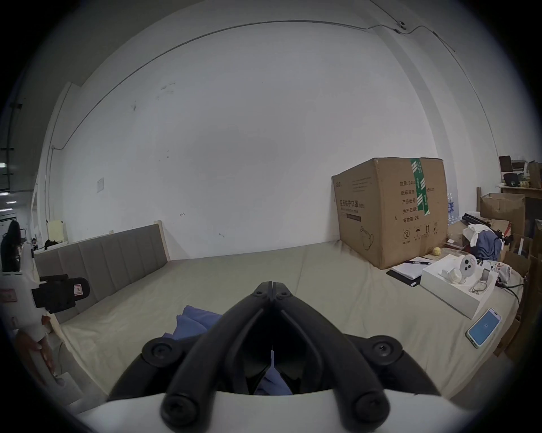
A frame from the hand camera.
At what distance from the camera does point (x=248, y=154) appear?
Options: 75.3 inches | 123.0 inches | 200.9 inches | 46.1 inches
46.1 inches
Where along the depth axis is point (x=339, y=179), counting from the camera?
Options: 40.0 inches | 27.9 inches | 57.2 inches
40.0 inches
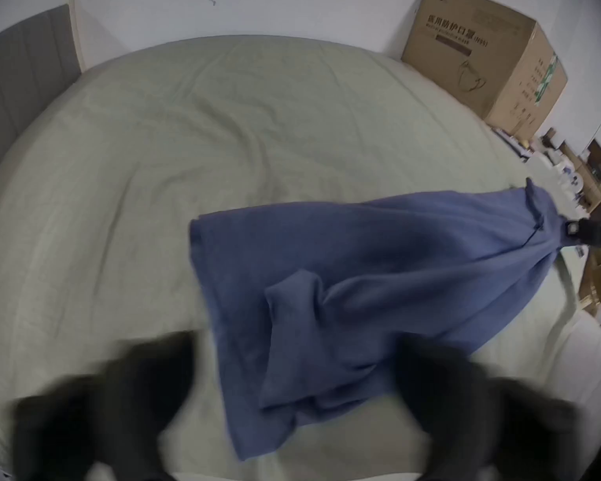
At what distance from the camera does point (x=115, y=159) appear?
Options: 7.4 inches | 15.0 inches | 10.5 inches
7.4 inches
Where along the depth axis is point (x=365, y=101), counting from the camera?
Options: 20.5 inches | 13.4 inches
13.4 inches
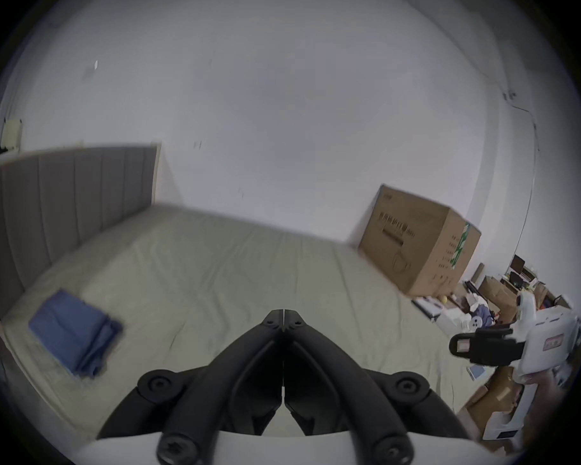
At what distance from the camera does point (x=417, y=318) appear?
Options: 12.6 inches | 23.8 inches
23.8 inches
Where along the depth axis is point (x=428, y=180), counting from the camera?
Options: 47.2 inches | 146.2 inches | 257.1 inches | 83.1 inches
47.2 inches
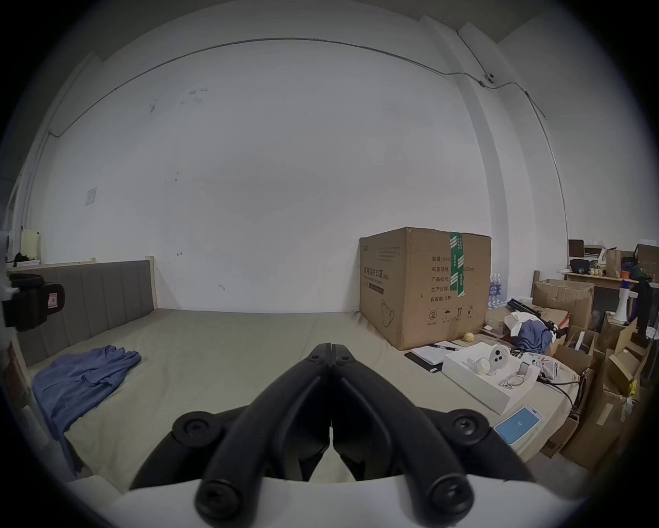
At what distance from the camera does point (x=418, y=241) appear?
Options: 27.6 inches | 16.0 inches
27.6 inches
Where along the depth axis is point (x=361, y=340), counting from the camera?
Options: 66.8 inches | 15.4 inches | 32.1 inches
32.1 inches
